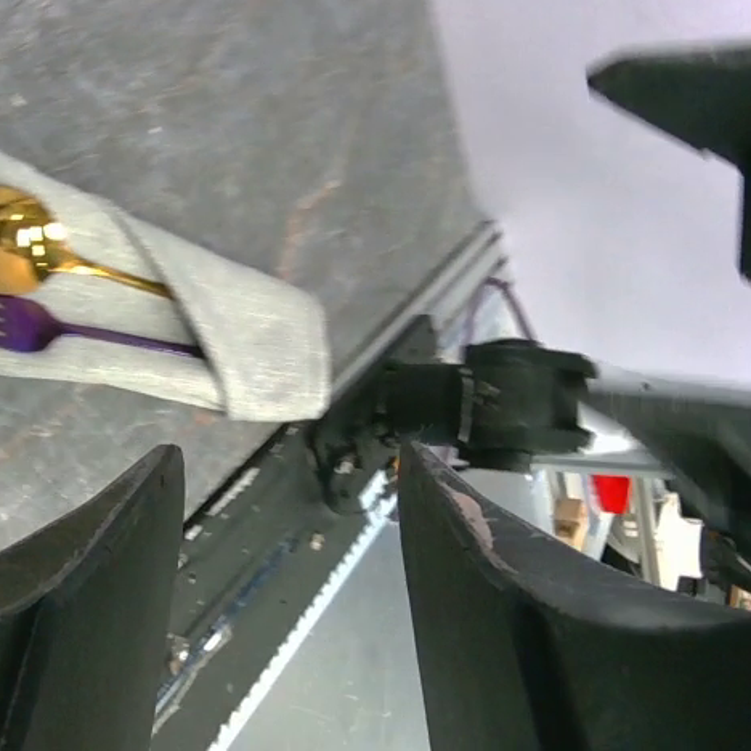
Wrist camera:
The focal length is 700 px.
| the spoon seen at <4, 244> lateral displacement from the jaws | Left by 11.1 centimetres. |
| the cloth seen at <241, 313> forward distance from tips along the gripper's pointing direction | 19.0 centimetres. |
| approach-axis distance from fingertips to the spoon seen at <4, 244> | 12.8 centimetres. |
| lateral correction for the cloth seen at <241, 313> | Left. |
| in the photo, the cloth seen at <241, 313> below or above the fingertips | Above. |
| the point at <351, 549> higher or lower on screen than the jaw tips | Lower. |
